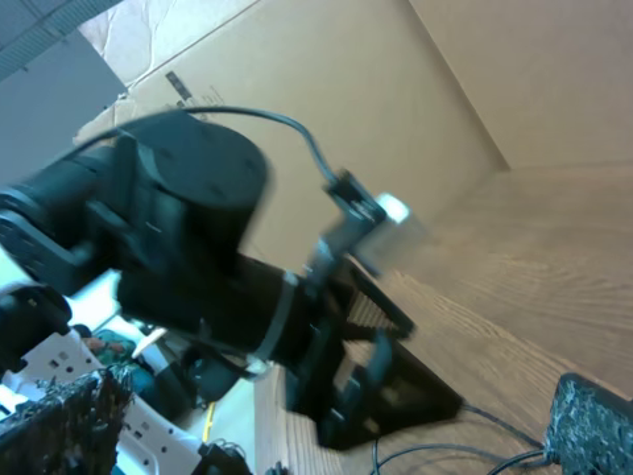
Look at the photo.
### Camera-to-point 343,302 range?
10.2 inches

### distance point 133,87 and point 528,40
34.4 inches

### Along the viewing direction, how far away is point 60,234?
8.8 inches

